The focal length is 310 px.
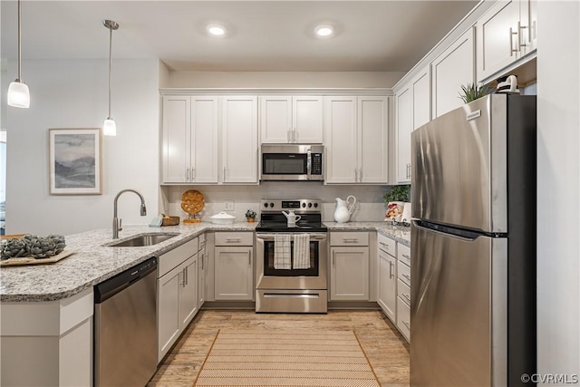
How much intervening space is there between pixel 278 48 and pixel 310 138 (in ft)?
3.30

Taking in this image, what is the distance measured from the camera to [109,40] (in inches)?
122

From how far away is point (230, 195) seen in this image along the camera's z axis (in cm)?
389

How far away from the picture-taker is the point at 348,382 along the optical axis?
2066 millimetres

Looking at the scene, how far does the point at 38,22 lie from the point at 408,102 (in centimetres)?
351

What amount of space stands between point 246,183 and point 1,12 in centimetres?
259

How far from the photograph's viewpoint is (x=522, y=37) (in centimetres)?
162

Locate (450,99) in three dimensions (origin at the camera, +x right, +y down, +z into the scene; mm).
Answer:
(1183, -693, 2295)

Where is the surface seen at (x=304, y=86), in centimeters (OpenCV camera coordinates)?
(17, -132, 384)

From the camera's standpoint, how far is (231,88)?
11.9 feet

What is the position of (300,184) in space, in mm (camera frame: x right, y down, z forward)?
(129, -113, 3877)

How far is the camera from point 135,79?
353 cm

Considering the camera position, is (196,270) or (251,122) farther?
(251,122)

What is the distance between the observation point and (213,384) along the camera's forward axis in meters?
2.04

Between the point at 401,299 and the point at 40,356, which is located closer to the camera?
the point at 40,356

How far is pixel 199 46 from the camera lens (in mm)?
3189

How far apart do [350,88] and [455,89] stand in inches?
62.0

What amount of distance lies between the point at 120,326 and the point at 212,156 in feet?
7.67

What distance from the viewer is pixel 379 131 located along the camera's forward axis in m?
3.62

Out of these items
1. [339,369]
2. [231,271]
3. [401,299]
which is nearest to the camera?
[339,369]

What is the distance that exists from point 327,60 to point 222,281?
2.69 meters

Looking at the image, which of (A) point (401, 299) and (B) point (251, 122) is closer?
(A) point (401, 299)

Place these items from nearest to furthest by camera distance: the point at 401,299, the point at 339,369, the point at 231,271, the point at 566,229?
the point at 566,229 → the point at 339,369 → the point at 401,299 → the point at 231,271
